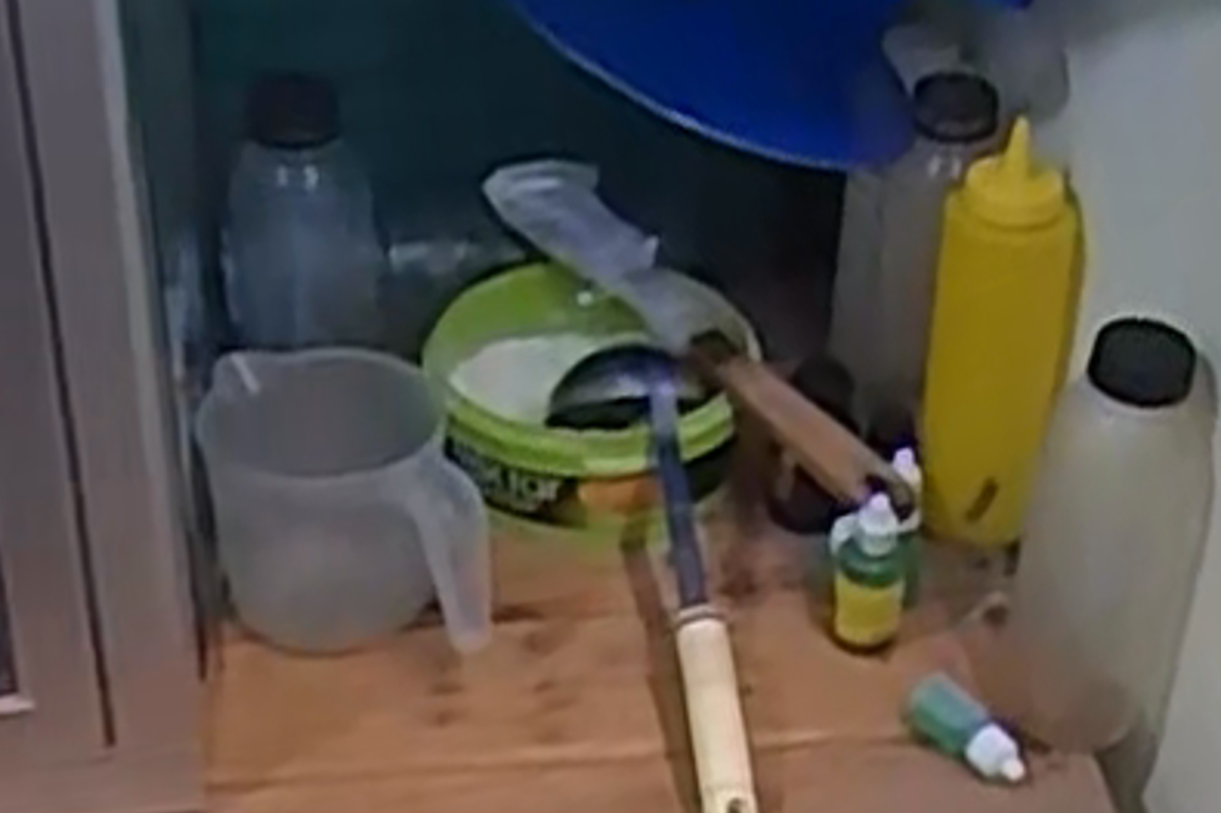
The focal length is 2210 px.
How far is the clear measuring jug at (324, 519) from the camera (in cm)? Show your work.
Opposite edges: (341, 346), (341, 651)
Real size: about 13.3 cm
Size in the image = 651 - 346 = 305 px
Depth = focal length * real size / size in the image = 2210 * 13.3 / 305 = 96.4 cm
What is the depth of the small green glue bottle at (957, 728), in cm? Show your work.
Opposite edges: (909, 691), (1026, 776)
Real size: about 6.1 cm
Size in the image = sqrt((1026 - 909)^2 + (776 - 691)^2) = 145 px
Depth = focal length * real size / size in the image = 2210 * 6.1 / 145 = 93.0 cm
